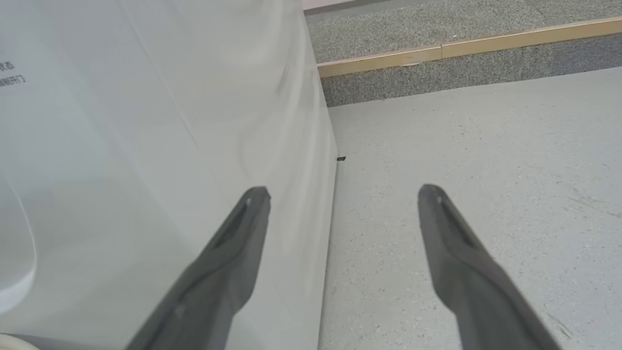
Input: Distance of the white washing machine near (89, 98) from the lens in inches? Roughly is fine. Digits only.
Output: 7
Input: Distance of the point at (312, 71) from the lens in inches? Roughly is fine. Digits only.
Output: 23
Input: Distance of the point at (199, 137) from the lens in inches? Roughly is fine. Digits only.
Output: 10
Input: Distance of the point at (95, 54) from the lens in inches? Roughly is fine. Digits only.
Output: 7
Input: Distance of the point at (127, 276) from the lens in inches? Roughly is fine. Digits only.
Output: 10
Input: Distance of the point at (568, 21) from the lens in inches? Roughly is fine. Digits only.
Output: 29
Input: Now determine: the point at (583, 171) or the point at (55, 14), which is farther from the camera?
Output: point at (583, 171)
